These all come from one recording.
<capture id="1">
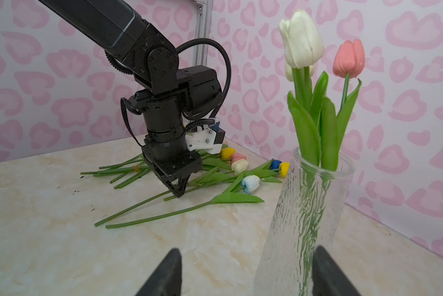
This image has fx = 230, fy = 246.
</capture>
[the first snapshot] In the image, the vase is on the right.
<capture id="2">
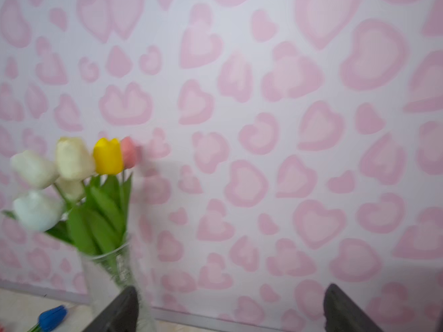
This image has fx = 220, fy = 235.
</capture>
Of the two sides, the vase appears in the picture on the left.
